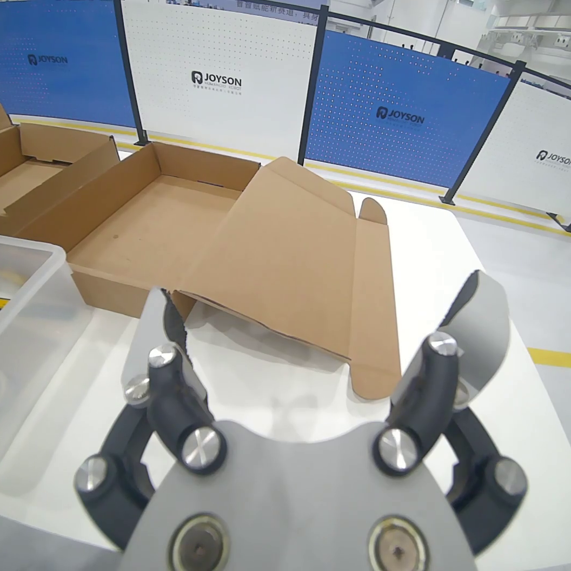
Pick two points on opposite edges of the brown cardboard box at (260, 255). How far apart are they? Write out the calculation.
Actual size ≈ 48.1 cm
Opposite edges: (72, 191), (394, 301)
Apparent size = sqrt((394 - 72)^2 + (301 - 191)^2) = 340 px
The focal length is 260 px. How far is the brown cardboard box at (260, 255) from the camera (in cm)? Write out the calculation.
Depth = focal length * actual size / apparent size = 260 * 48.1 / 340 = 36.8 cm
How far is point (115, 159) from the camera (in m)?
0.475
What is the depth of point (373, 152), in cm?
231.0
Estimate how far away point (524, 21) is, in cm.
227.2
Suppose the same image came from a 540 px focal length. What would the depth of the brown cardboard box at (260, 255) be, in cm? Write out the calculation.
Depth = focal length * actual size / apparent size = 540 * 48.1 / 340 = 76.4 cm
